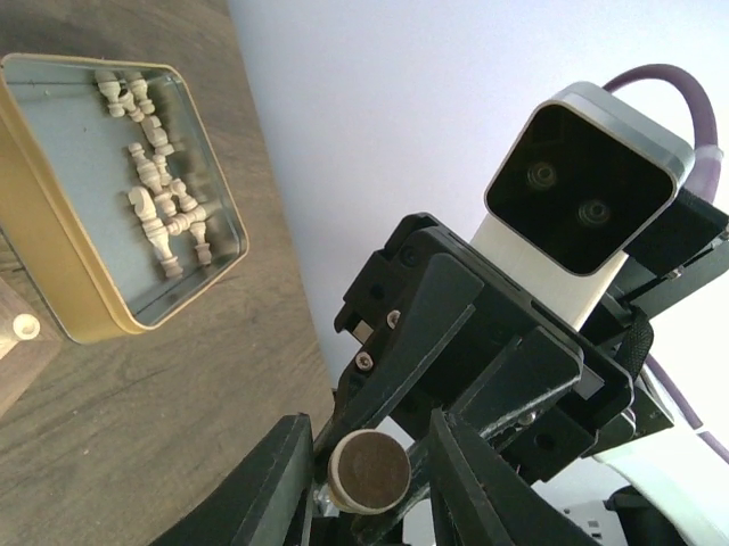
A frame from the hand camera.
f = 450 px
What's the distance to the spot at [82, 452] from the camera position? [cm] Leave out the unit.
29.9
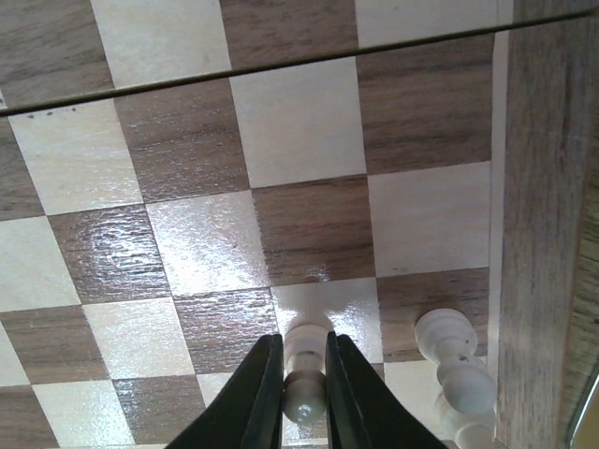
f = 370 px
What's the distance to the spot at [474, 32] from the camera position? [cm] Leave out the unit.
8.2
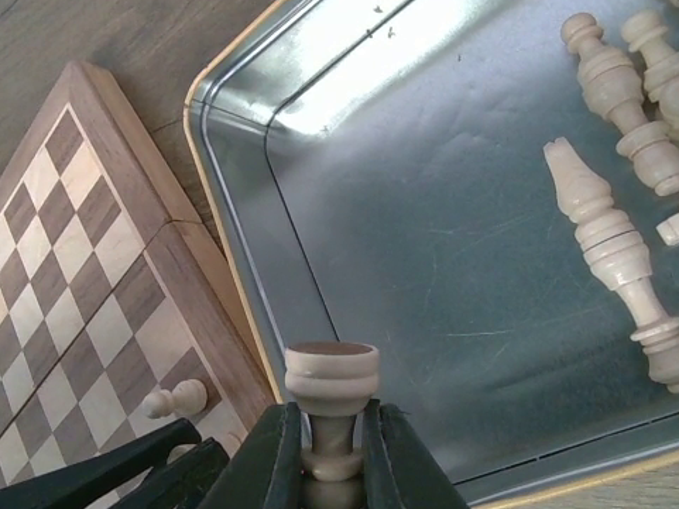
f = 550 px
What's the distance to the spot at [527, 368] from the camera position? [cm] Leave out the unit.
19.9
